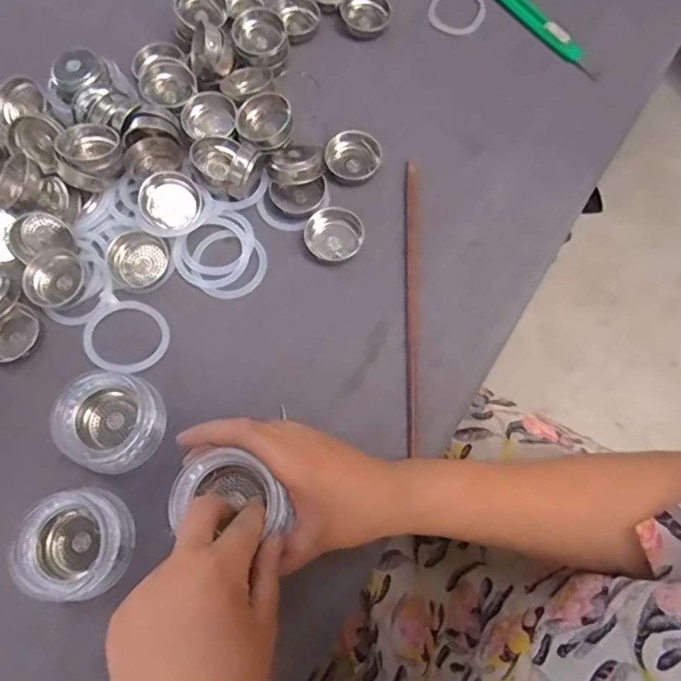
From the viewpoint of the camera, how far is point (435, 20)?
488 millimetres

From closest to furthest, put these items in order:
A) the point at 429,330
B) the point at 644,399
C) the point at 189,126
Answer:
1. the point at 429,330
2. the point at 189,126
3. the point at 644,399

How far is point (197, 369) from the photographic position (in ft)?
1.310

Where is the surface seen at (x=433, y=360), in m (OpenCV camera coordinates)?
(0.068, 0.015, 0.393)

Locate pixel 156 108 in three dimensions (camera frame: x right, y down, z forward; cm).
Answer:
(-14.6, -18.4, 42.6)

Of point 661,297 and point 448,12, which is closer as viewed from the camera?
point 448,12

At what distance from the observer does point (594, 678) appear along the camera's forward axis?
0.845ft

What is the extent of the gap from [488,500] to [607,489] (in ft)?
0.216

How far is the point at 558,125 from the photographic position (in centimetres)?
45.9

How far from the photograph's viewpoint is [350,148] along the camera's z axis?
443 millimetres

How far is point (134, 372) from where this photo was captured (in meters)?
0.389

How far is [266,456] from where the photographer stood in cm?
30.7

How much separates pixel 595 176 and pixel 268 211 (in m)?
0.267

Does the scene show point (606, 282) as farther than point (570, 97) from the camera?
Yes

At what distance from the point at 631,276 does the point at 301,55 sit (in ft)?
3.096

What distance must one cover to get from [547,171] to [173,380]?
0.341 metres

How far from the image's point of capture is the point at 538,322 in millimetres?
1129

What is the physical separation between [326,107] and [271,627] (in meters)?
0.399

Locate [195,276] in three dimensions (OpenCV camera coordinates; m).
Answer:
(-0.112, -0.050, 0.415)

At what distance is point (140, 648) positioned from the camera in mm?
230

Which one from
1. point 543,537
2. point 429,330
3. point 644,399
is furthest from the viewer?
point 644,399

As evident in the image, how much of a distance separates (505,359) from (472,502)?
815mm

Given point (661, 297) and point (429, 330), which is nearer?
point (429, 330)
